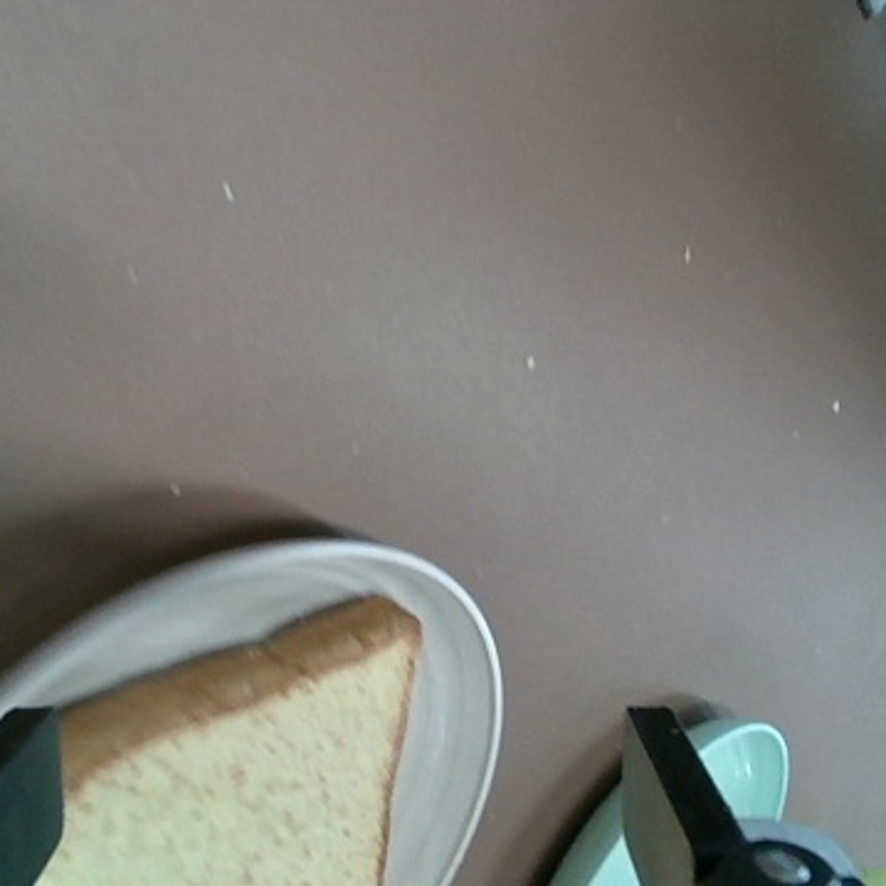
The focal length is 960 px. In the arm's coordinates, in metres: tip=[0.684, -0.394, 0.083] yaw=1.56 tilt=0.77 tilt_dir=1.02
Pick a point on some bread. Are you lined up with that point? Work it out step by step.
Bread: at (238, 800)
Spot straight below the gripper: (119, 505)
Offset right in the image ≈ 0.004 m
Offset up in the image ≈ -0.071 m
Image right, in the arm's axes = (cos(yaw), sin(yaw)) = (cos(1.56), sin(1.56)) = (0.011, 1.000)
Image up, in the arm's axes = (-sin(yaw), cos(yaw)) = (-1.000, 0.011)
Move = offset right × image right + offset up × image up = 0.004 × (0.011, 1.000) + (-0.071) × (-1.000, 0.011) = (0.071, 0.003) m
Target = tip + move = (0.684, -0.394) + (0.071, 0.003) = (0.755, -0.391) m
Length of the move = √(0.071² + 0.003²) = 0.071 m
Lined up (within 0.02 m)? 0.071 ≥ 0.02, so no
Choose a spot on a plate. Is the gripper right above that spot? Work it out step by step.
Plate: at (447, 679)
Spot straight below the gripper: (119, 505)
Offset right in the image ≈ 0.085 m
Offset up in the image ≈ -0.093 m
Image right, in the arm's axes = (cos(yaw), sin(yaw)) = (cos(1.56), sin(1.56)) = (0.011, 1.000)
Image up, in the arm's axes = (-sin(yaw), cos(yaw)) = (-1.000, 0.011)
Move = offset right × image right + offset up × image up = 0.085 × (0.011, 1.000) + (-0.093) × (-1.000, 0.011) = (0.094, 0.084) m
Target = tip + move = (0.684, -0.394) + (0.094, 0.084) = (0.778, -0.310) m
Length of the move = √(0.094² + 0.084²) = 0.126 m
Lined up (within 0.02 m)? 0.126 ≥ 0.02, so no
